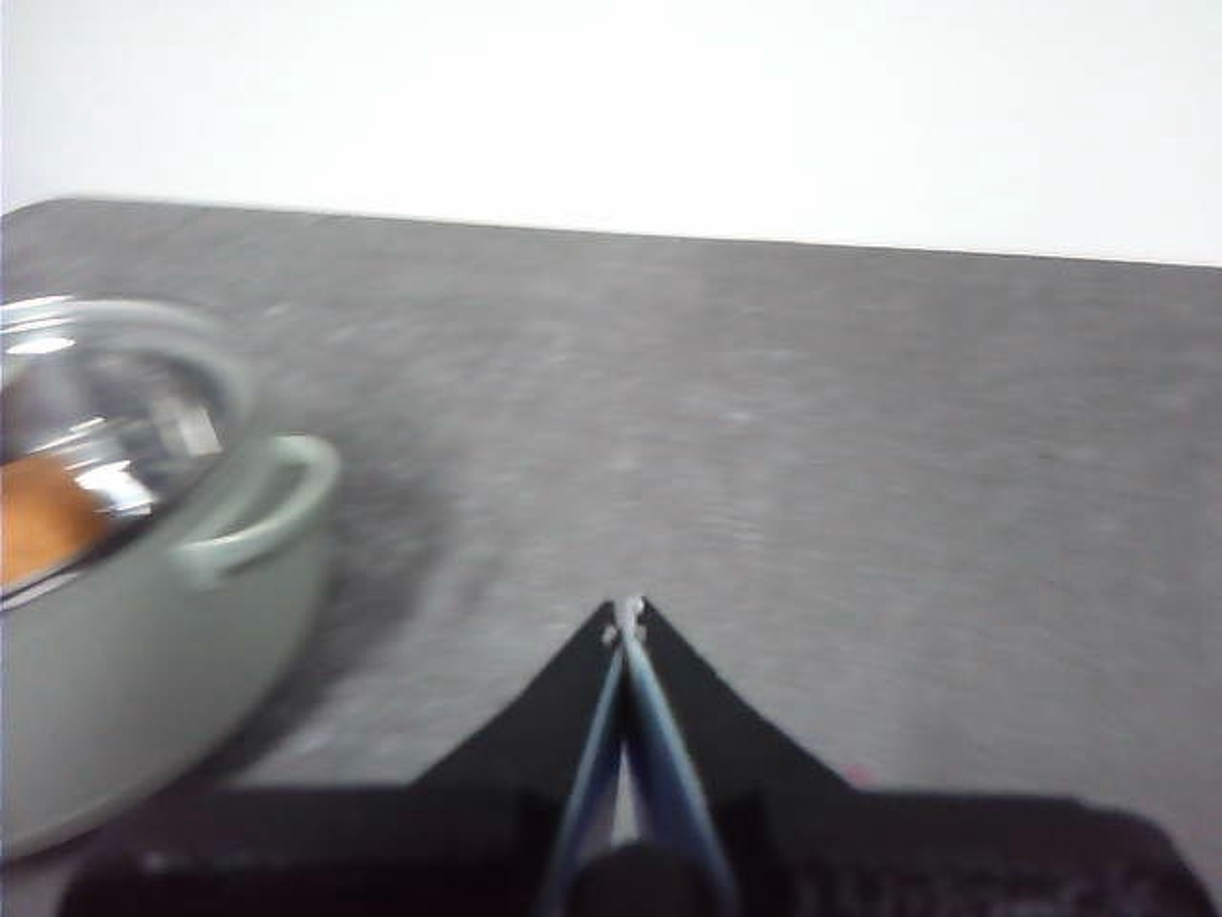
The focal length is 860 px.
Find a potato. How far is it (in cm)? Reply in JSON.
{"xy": [42, 522], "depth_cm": 36.7}
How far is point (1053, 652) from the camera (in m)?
0.410
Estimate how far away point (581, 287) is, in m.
0.729
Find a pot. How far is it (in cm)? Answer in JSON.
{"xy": [134, 612], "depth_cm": 31.3}
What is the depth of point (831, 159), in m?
0.735
